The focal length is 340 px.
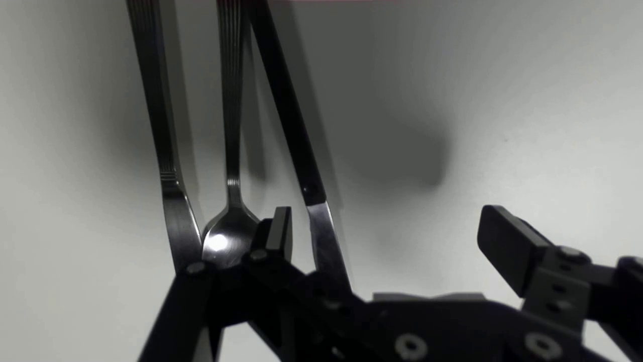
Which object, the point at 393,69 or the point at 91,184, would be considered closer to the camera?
the point at 393,69

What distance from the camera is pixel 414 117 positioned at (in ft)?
0.576

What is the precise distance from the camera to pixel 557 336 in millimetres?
72

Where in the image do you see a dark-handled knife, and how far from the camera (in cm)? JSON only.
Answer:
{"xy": [286, 100], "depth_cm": 17.6}

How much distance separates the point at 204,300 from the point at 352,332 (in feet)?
0.141

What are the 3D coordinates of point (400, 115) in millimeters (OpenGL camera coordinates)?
(43, 33, -175)

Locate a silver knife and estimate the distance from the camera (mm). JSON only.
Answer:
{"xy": [158, 116], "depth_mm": 180}

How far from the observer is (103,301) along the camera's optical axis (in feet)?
0.745

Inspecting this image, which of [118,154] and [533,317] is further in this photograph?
[118,154]

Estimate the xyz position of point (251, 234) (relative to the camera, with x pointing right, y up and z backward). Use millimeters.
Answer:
(-36, -30, -194)

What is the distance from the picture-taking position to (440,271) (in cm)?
20.3

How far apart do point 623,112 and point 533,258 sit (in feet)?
0.350

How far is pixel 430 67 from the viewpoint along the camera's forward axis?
167 mm

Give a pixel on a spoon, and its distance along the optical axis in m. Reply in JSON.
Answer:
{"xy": [232, 125], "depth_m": 0.182}

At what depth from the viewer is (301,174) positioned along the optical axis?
0.616ft

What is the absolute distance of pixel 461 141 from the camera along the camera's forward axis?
0.582ft

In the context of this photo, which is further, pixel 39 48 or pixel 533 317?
pixel 39 48

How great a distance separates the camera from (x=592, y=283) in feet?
0.339

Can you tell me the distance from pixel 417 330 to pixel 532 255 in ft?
0.225

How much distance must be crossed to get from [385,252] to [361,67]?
104 millimetres
